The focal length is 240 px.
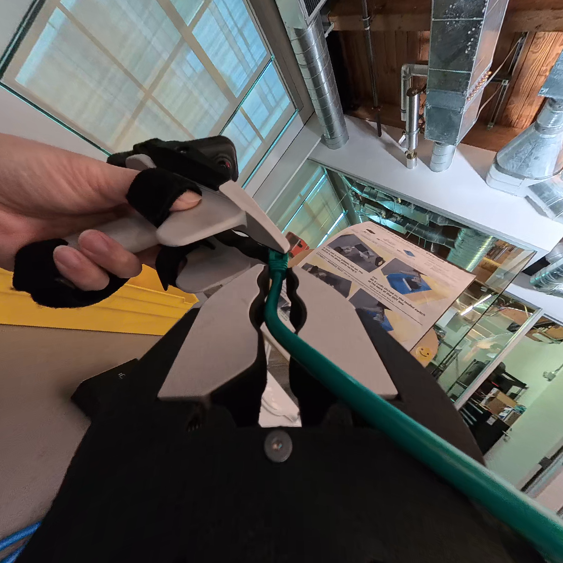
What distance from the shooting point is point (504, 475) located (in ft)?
9.866

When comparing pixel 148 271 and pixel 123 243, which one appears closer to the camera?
pixel 123 243

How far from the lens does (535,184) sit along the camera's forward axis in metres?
2.050

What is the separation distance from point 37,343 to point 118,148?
109.00 inches

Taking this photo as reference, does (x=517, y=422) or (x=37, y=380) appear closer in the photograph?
(x=37, y=380)

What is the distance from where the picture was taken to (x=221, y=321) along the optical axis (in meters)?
0.089

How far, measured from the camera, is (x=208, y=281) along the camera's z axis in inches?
6.18

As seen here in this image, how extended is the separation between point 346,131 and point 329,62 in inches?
34.04

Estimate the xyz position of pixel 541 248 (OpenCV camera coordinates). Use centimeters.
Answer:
(230.0, -29.2, 208.7)

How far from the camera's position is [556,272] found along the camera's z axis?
230.3 cm

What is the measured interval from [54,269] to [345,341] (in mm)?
159

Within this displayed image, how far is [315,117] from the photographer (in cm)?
350.7

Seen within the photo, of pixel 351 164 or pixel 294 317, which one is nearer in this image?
pixel 294 317

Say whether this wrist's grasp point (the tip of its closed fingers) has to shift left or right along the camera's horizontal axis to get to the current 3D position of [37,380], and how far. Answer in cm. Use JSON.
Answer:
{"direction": "left", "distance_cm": 27.3}

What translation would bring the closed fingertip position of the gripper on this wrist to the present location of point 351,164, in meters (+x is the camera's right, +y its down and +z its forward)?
(0.943, -1.564, 3.022)

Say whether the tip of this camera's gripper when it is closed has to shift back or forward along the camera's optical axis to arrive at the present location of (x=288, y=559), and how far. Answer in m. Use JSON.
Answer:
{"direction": "back", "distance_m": 0.108}

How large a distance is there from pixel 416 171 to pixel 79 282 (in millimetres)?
3370

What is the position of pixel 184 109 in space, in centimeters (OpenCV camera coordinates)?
(-104.0, -183.4, 251.9)

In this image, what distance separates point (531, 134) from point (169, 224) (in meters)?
2.807

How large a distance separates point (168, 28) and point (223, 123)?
886 millimetres

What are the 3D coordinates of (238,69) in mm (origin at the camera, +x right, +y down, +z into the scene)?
(-484, -2373, 2642)

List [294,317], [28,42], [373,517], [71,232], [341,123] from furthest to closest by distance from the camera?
[341,123] > [28,42] > [71,232] > [294,317] > [373,517]

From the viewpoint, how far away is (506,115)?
93.85 inches

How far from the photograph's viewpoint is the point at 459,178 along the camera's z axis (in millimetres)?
2532

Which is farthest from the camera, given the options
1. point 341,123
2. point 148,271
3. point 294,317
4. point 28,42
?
point 341,123

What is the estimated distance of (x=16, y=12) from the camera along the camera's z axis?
1.582m

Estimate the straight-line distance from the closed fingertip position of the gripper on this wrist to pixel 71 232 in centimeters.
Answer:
13.2
